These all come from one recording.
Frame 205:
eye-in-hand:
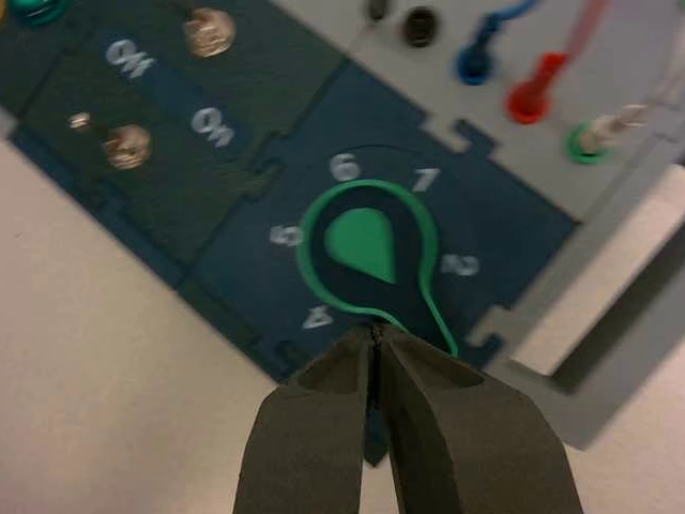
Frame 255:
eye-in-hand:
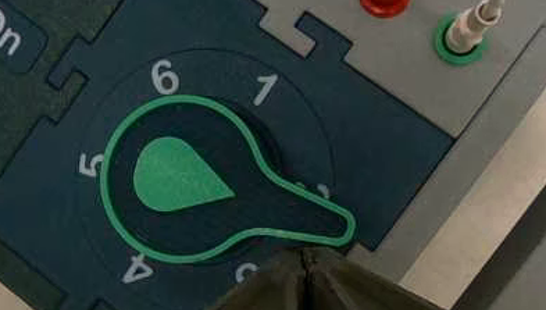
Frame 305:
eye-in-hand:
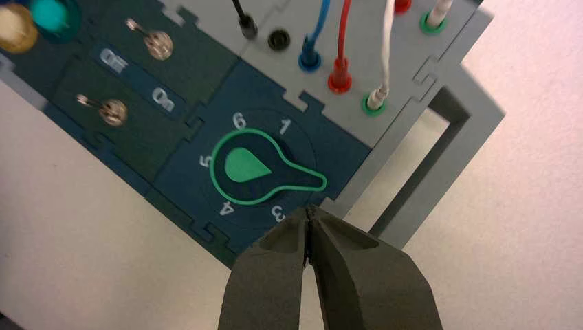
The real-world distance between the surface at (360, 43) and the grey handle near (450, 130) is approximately 76mm.
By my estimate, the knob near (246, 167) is 154mm from the camera.
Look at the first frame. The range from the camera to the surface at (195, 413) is 265mm.
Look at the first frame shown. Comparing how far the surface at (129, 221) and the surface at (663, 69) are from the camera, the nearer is the surface at (663, 69).
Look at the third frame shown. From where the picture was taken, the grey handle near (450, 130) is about 177mm away.
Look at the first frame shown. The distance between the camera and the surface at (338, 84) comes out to 162mm.
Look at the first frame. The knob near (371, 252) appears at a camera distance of 140mm.
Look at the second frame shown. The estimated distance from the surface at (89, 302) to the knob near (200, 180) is 57mm.
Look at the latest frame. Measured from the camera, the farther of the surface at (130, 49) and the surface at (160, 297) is the surface at (160, 297).
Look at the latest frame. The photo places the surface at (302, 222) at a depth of 113mm.
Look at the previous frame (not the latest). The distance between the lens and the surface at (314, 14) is 161mm.
